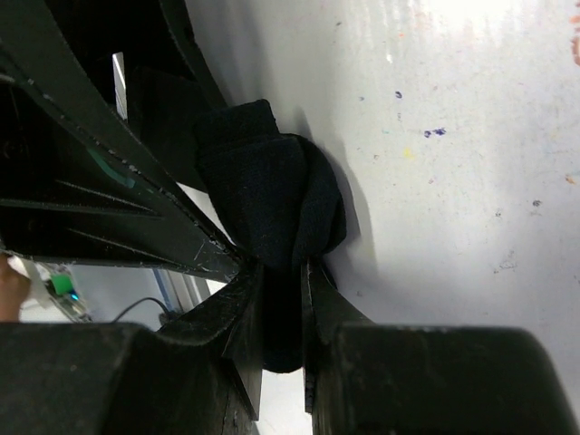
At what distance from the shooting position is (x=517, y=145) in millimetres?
92

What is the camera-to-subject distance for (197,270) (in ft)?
0.425

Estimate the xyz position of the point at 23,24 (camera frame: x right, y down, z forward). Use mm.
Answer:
(-64, -45, 83)

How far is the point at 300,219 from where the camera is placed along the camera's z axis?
0.121 metres

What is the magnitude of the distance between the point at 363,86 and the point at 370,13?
0.83 inches

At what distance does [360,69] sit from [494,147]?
48mm

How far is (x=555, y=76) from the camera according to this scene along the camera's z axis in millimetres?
81

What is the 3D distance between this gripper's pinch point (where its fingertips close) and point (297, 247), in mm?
29

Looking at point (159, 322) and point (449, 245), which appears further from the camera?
point (159, 322)

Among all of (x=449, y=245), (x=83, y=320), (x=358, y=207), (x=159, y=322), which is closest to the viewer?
(x=449, y=245)

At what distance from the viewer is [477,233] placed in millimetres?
107

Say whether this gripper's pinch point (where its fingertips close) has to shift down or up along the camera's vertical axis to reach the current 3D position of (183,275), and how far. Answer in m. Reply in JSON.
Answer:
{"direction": "down", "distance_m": 0.028}

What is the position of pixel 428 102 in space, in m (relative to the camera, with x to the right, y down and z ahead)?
(0.038, -0.033, 0.103)

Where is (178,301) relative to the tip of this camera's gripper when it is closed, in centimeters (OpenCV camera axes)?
(-9.7, 5.5, 15.6)

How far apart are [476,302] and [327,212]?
2.23 inches

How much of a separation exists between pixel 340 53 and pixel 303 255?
0.069 metres

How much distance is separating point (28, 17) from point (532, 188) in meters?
0.132

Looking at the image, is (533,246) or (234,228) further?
(234,228)

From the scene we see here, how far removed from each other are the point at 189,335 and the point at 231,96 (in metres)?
0.124

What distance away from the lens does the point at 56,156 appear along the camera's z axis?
112mm

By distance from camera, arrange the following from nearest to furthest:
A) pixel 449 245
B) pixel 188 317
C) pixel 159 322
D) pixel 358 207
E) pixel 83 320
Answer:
1. pixel 188 317
2. pixel 449 245
3. pixel 358 207
4. pixel 159 322
5. pixel 83 320

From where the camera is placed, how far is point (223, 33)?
152mm

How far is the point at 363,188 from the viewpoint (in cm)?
13.0

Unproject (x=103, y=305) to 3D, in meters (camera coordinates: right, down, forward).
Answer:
(-0.296, 0.138, 0.540)

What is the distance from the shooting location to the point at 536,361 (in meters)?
0.031

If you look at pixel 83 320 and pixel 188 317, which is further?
pixel 83 320

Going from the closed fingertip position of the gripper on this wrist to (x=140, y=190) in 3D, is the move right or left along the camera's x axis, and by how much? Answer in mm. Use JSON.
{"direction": "left", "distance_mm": 44}
